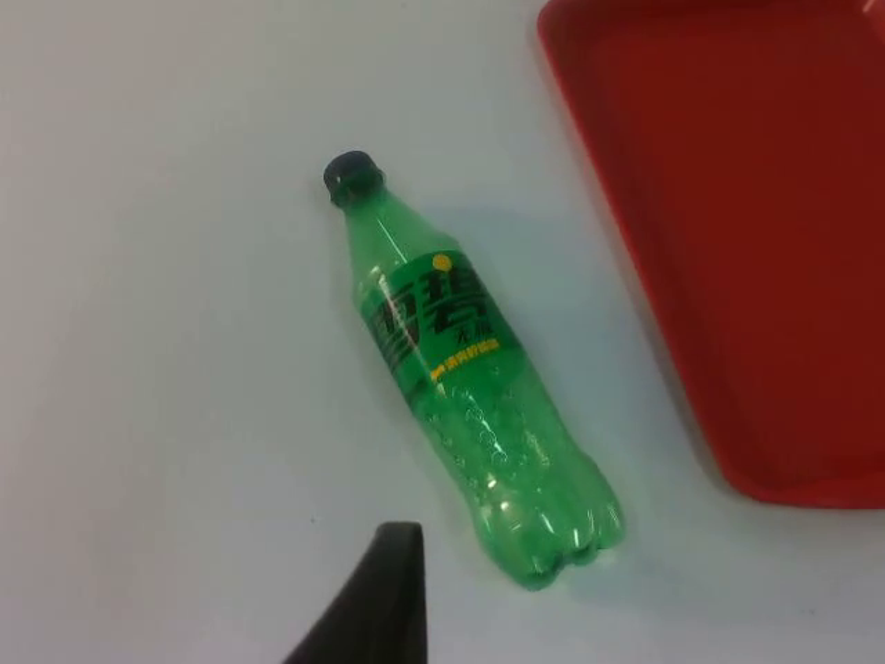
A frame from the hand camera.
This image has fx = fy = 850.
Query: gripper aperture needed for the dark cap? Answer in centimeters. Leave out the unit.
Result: 2.9
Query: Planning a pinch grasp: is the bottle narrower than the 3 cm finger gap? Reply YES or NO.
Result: NO
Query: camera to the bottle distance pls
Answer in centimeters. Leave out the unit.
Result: 37.0
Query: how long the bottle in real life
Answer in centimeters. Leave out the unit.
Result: 23.9
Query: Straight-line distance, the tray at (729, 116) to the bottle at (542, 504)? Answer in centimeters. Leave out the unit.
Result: 30.2
